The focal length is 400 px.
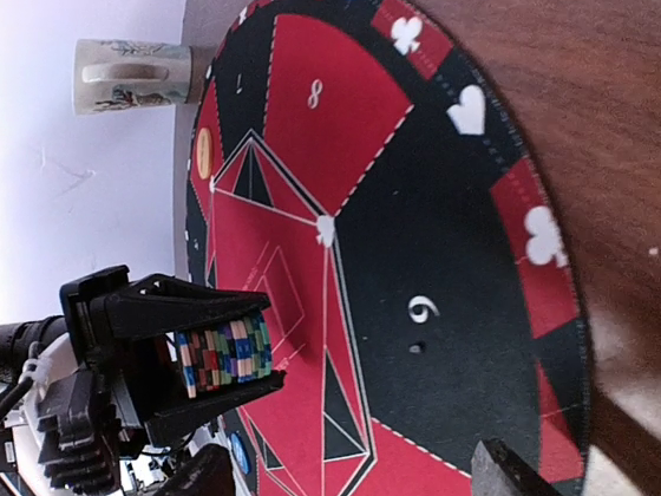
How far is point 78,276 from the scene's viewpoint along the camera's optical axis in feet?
2.057

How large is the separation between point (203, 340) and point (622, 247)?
0.570 ft

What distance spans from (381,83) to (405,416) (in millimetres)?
128

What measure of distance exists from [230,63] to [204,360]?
22.4cm

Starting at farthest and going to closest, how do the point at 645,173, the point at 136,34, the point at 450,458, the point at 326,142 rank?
the point at 136,34 → the point at 326,142 → the point at 450,458 → the point at 645,173

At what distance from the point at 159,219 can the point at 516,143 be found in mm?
646

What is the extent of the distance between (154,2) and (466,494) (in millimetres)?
627

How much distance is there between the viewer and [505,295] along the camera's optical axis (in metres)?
0.104

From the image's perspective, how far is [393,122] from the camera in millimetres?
137

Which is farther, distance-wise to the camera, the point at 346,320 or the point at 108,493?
the point at 346,320

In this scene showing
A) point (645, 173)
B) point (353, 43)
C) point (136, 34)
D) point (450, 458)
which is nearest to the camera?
point (645, 173)

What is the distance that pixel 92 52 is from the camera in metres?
0.349

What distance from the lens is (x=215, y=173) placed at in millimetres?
339

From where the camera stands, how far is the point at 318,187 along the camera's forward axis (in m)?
0.187

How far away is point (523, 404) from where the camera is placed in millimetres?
100

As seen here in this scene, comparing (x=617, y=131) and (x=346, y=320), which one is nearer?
(x=617, y=131)

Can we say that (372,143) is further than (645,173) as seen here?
Yes

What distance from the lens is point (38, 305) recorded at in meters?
0.614

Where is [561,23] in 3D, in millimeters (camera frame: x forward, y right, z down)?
(79, 58, -57)

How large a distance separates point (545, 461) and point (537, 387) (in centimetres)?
2.4

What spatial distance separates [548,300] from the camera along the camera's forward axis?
92 mm

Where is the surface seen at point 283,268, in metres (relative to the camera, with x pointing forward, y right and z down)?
(0.231, -0.027, 0.012)

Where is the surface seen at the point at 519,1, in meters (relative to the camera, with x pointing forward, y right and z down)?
(0.087, 0.051, -0.068)
